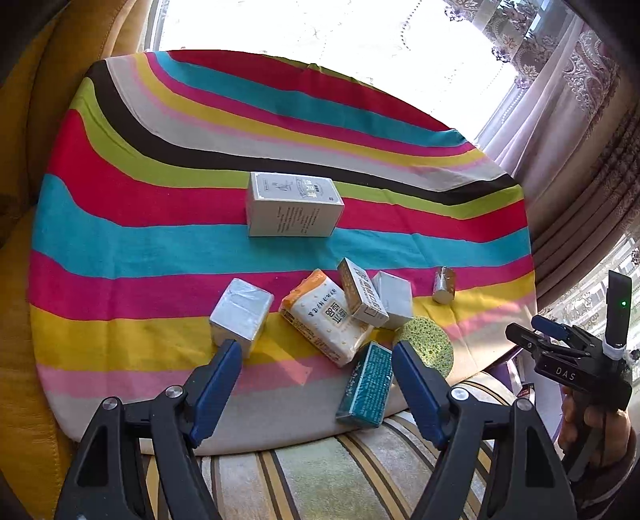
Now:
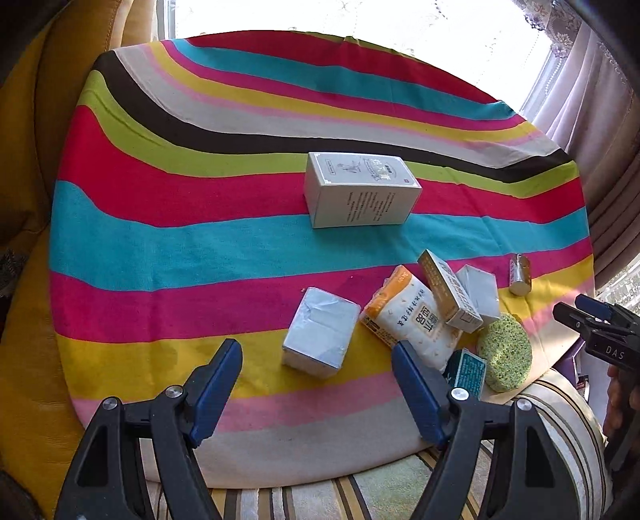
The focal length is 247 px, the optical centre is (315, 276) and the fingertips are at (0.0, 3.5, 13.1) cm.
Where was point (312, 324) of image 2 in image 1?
[231, 305]
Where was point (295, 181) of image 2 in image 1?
[239, 195]
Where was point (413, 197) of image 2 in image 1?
[337, 213]
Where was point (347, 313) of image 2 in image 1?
[262, 300]
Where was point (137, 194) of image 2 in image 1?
[107, 195]
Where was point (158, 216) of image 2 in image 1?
[123, 217]
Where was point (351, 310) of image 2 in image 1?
[265, 298]
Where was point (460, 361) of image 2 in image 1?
[368, 350]
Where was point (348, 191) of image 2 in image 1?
[277, 205]
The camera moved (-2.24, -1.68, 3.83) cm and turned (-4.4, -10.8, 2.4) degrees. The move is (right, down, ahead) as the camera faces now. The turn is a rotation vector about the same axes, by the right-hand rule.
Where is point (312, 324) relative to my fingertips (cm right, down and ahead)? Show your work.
In image 1: (231, 305)
Lens distortion: small
Corrected for the turn = (231, 305) rotated by (4.4, 10.8, -2.4) degrees = (282, 287)
Disparity in y = 287 - 324 = -37 px
Pixels from centre = 287 - 276 = 11 px
Depth = (focal length × move down - pixels from centre × move ahead) / disparity = (247 × (-1.68) - 11 × 3.83) / (-37) = (-414.96 - 42.13) / (-37) = -457.09 / (-37) = 12.4 cm
Right of the camera = (x - centre x) × depth / focal length = (312 - 315) × 12.4 / 247 = -0.2 cm
Down from the camera = (y - centre y) × depth / focal length = (324 - 276) × 12.4 / 247 = 2.4 cm
Offset = (right, down, depth) - fingertips = (-0.2, 2.4, 12.4) - (0.0, 3.5, 13.1) = (-0.2, -1.1, -0.7) cm
Would closing now pinch that exact spot? maybe
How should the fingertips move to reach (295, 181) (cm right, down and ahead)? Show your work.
In image 1: (239, 195)
Lens distortion: too large to triangulate
Estimated depth ≈ 25.2 cm
Right of the camera ≈ -2.2 cm
Down from the camera ≈ -10.3 cm
Offset = (right, down, depth) - fingertips = (-2.2, -10.3, 25.2) - (0.0, 3.5, 13.1) = (-2.2, -13.8, 12.1) cm
Would closing now pinch that exact spot? no
